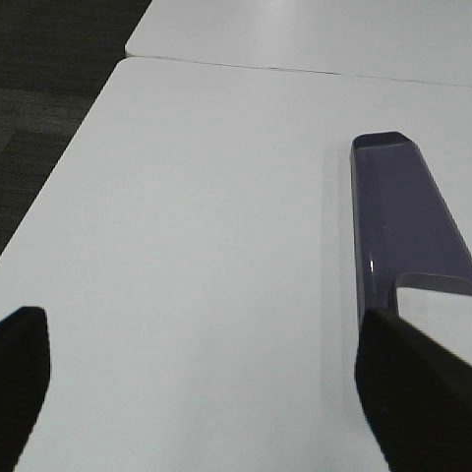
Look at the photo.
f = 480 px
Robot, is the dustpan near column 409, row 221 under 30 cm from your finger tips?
no
